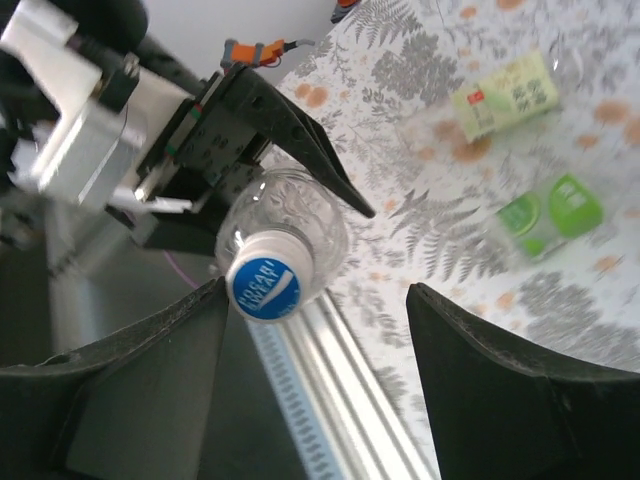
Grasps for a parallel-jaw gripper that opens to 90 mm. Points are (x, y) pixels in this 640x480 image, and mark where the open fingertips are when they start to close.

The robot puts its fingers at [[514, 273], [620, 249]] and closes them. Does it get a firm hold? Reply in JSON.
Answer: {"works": false, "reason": "slips"}

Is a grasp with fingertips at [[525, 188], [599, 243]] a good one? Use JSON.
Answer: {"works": true}

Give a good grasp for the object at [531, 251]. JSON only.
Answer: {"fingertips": [[522, 188], [578, 257]]}

